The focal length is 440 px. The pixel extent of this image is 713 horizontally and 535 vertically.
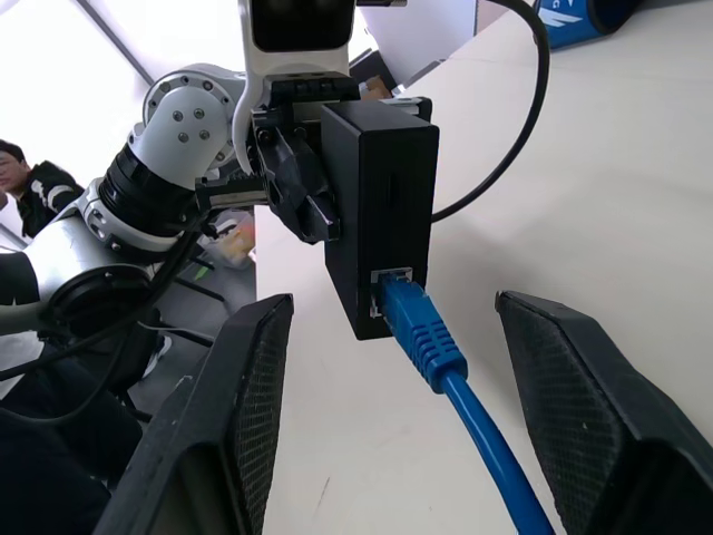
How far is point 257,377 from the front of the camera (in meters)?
0.071

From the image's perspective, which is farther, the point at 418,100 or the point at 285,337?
the point at 418,100

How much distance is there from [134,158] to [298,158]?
14.0 cm

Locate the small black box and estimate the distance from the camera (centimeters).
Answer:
[379, 212], 11.2 centimeters

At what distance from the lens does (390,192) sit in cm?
11.1

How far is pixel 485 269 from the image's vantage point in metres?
0.283

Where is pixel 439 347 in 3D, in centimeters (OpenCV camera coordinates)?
(1.8, 1.6, 8.7)

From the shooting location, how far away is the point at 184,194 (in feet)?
0.810

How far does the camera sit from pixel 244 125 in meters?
0.192

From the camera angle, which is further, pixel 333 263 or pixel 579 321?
pixel 333 263

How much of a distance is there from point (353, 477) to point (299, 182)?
6.52 inches

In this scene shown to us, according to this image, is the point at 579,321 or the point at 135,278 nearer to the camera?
the point at 579,321

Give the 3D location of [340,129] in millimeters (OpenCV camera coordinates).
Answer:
(-3, -37, 119)

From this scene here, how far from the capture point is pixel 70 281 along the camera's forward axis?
24.4 cm

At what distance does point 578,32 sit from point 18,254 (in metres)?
0.513

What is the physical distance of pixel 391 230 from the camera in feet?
0.379

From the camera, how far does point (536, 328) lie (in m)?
0.084

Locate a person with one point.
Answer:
(28, 185)

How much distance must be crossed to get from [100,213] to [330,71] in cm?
15.2

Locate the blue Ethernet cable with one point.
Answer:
[429,336]
